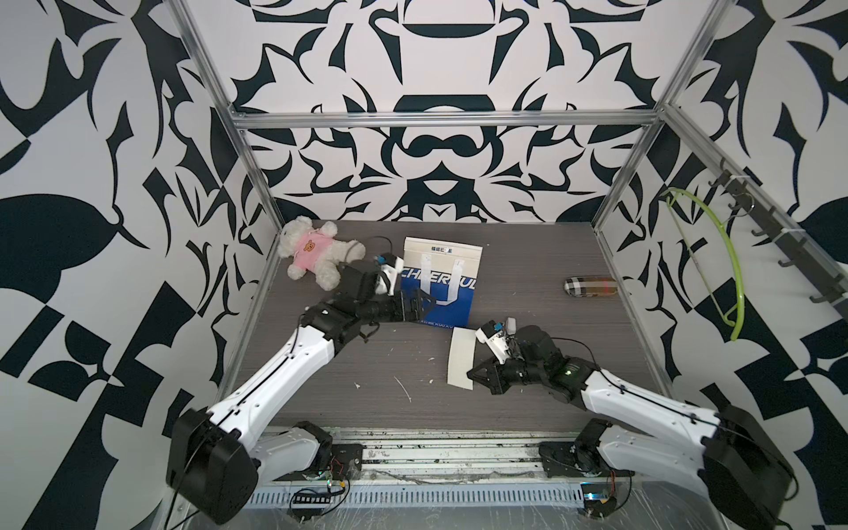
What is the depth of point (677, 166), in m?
0.897
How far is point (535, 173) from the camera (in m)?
1.116
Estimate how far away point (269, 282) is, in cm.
110.7
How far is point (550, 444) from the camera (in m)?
0.766
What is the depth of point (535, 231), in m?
1.253
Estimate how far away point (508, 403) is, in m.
0.837
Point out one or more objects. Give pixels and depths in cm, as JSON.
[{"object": "green clothes hanger", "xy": [726, 317], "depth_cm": 71.1}, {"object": "electronics board", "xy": [595, 495], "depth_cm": 71.5}, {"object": "black electronics board", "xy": [303, 498], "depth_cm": 73.6}]
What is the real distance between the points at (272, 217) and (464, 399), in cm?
88.9
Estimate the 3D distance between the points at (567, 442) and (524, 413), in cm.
10.8
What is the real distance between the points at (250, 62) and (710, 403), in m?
1.388
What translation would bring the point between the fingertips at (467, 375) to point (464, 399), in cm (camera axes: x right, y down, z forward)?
-0.1, 8.2, 5.6
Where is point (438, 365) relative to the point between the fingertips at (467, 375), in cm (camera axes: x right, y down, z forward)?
-6.3, 1.5, 11.6
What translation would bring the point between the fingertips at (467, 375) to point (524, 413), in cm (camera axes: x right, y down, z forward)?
14.4, 10.6, 3.5
